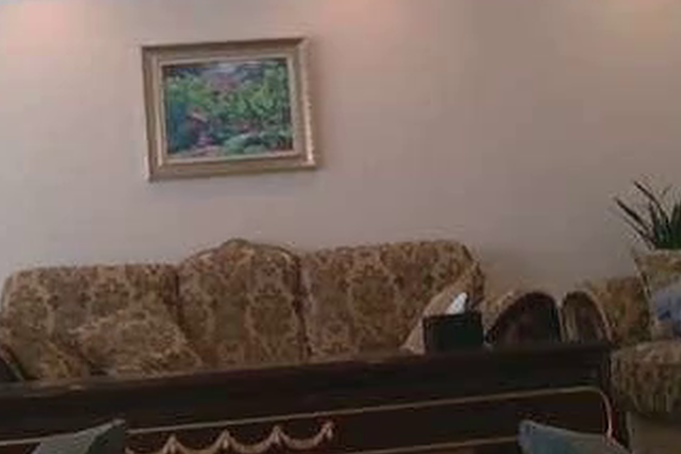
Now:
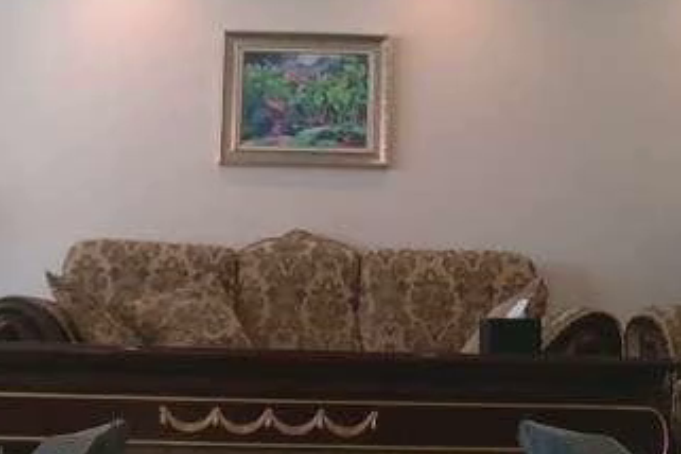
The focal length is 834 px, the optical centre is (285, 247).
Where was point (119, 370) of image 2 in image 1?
[71, 410]
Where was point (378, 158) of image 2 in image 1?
[306, 159]
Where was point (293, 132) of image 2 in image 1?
[220, 141]
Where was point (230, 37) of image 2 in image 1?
[146, 51]
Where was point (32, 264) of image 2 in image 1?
out of view
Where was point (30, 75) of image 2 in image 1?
out of view
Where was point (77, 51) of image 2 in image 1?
out of view
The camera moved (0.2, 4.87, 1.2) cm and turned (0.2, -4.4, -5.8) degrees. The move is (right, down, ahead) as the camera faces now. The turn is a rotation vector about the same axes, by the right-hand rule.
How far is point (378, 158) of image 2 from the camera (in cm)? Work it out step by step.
In image 1: (306, 159)
Lens distortion: small
Without the rotation = (306, 159) rotated by (-0.2, 4.4, 5.8) degrees = (379, 167)
Parallax in y = 167 - 158 = 9 px, too small to triangulate
Depth by eye ≈ 395.6 cm
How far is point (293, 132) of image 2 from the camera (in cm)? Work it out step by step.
In image 1: (220, 141)
Lens distortion: small
Without the rotation = (220, 141) rotated by (-0.2, 4.4, 5.8) degrees = (295, 141)
Parallax in y = 141 - 132 = 9 px, too small to triangulate
Depth by eye ≈ 398.5 cm
